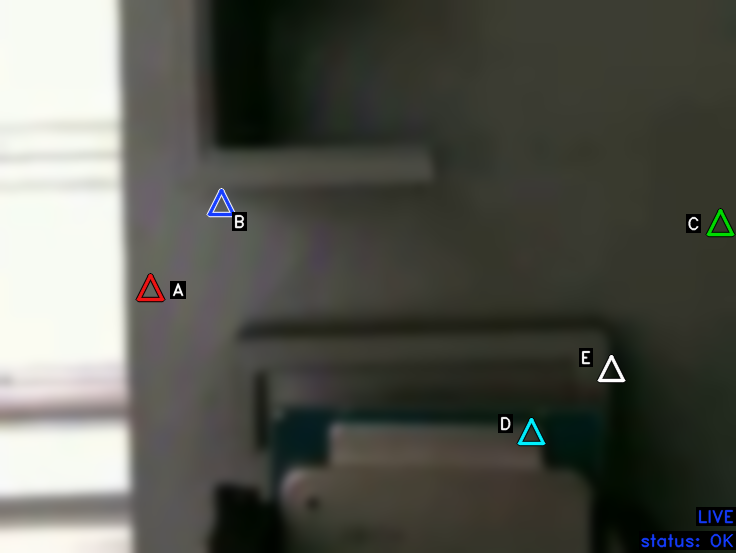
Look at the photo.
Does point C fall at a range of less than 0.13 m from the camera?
no
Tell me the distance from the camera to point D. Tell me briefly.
0.158 m or so.
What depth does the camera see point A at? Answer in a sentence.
It's 0.183 m away.
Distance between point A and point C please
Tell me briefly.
0.092 m
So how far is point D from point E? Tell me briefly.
Estimated: 0.033 m.
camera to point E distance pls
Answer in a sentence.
I'd estimate 0.186 m.
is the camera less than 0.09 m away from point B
no
